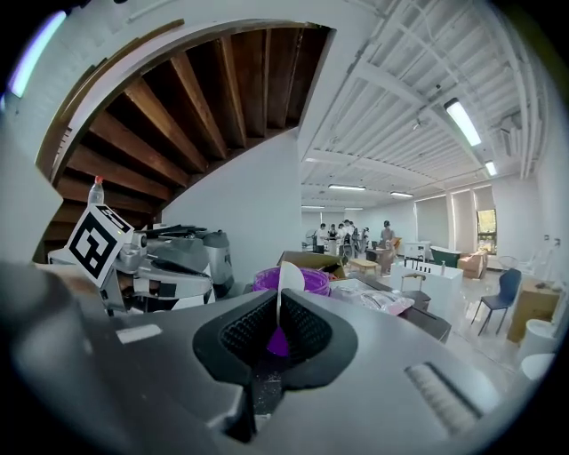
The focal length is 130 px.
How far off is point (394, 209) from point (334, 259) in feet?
15.219

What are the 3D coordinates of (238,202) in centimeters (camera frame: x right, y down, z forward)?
(-48.4, -23.8, 146.3)

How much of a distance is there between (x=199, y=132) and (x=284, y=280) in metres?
1.307

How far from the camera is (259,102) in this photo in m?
0.938

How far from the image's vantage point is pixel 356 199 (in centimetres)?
440.9

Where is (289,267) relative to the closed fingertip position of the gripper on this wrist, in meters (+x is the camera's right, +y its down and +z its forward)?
(0.015, -0.007, 0.029)

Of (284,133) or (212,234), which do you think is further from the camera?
(284,133)

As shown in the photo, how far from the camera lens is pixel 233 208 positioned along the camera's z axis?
145.3 cm

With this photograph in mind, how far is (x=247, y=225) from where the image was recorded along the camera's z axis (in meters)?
1.484

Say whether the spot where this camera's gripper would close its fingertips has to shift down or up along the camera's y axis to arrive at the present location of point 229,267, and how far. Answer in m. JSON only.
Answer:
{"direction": "down", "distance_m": 0.358}

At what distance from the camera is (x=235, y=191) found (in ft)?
4.765

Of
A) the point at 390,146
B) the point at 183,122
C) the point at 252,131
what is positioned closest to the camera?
the point at 183,122

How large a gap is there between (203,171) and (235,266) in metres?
1.135

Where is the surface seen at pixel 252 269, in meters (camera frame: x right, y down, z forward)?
(-0.346, 0.539, 1.497)

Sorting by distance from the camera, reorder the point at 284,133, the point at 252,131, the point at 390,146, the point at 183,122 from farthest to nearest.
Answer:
the point at 390,146
the point at 284,133
the point at 252,131
the point at 183,122

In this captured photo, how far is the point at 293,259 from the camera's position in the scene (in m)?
1.104

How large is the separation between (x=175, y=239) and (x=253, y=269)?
47.44 inches

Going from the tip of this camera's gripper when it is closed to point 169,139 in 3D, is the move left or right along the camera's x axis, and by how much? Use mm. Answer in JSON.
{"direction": "left", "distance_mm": 804}

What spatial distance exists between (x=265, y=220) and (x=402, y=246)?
222.15 inches

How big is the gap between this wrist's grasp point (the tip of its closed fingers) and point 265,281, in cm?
24.0

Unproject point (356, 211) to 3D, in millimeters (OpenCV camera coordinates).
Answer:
(2847, -439, 4775)

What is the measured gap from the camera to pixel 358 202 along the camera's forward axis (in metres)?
4.409

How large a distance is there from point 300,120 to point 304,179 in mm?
2343

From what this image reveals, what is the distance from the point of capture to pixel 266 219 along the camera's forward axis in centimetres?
152.4

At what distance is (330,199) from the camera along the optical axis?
4.531 m

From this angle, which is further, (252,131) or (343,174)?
(343,174)

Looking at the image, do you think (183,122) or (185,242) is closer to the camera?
(185,242)
